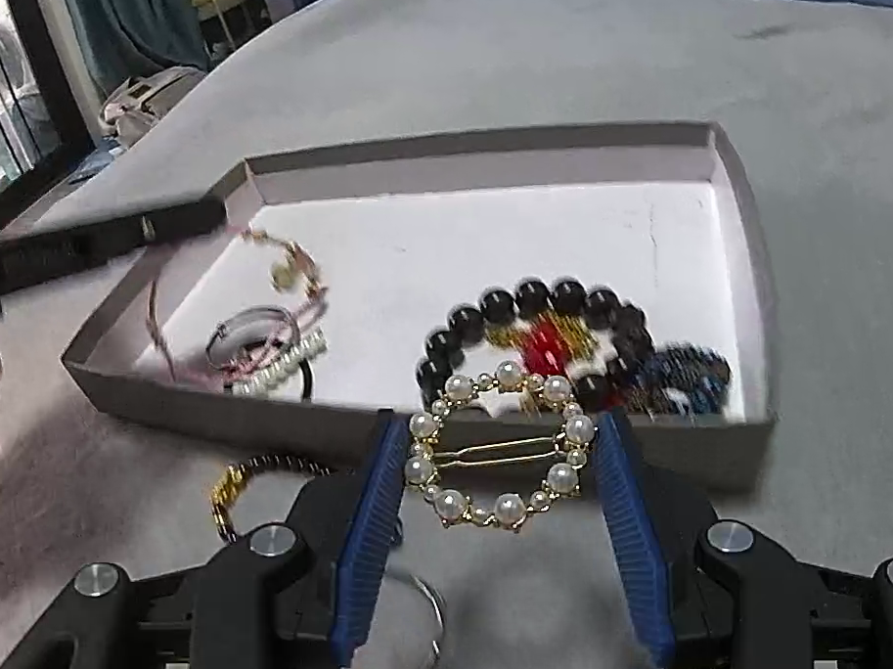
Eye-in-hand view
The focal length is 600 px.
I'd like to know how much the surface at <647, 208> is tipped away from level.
2 deg.
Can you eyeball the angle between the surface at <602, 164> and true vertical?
12 deg.
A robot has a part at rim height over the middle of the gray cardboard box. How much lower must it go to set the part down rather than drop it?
0.034 m.
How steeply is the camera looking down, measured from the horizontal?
41 deg.
